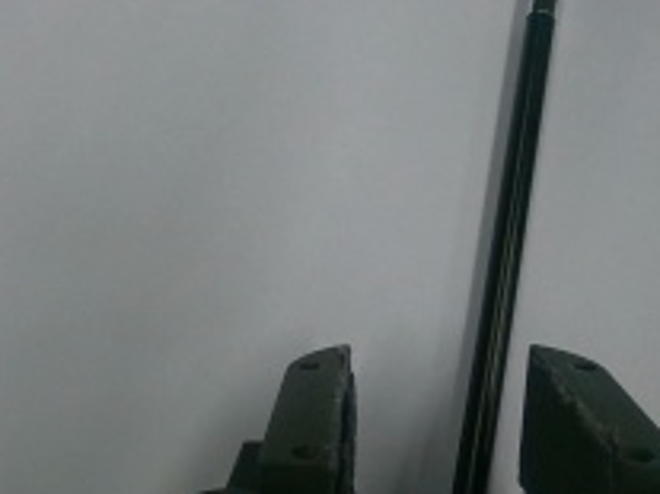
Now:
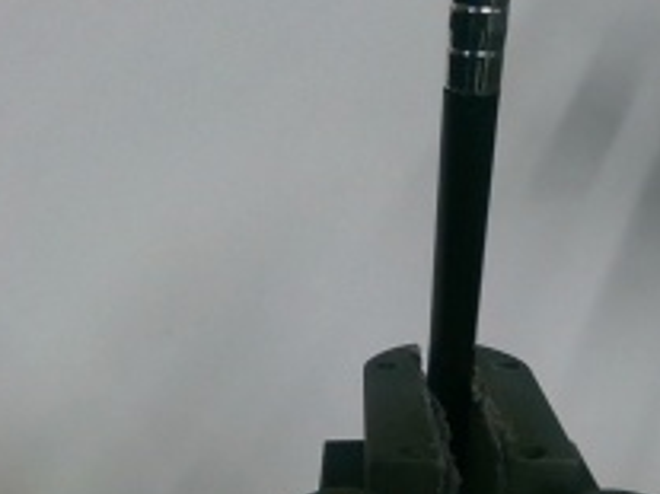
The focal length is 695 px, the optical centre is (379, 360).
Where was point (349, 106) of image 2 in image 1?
[192, 8]
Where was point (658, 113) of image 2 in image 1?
out of view
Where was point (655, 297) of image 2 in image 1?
out of view
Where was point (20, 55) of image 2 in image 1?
out of view
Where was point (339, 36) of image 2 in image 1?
out of view
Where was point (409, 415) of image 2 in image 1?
on the gripper
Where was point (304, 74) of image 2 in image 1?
out of view
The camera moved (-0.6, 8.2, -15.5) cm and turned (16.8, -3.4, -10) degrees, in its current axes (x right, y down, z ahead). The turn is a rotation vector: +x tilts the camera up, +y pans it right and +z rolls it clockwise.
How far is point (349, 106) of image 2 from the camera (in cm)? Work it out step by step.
Match in image 1: (192, 8)
Lens distortion: small
Without the rotation = (192, 8) rotated by (-16.8, 3.4, 10) degrees = (292, 218)
Parallax in y = 218 - 106 = 112 px
Pixels from centre = 218 - 360 = -142 px
Depth = (focal length × move down - pixels from centre × move ahead) / parallax = (695 × 8.2 - (-142) × (-15.5)) / 112 = (5699 - 2201) / 112 = 3498 / 112 = 31.2 cm
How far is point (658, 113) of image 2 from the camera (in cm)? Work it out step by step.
Match in image 1: out of view, so can't triangulate
Depth by eye ≈ 32.7 cm
